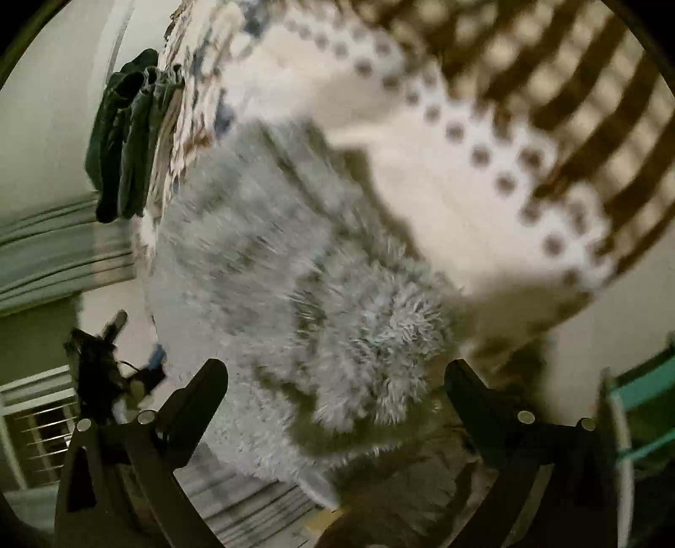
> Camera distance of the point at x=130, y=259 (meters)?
1.399
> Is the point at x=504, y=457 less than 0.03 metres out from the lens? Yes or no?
No.
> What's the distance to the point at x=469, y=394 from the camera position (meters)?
0.081
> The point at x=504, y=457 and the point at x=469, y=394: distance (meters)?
0.031
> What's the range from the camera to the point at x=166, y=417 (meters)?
0.061
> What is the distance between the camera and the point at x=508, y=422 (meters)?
0.059
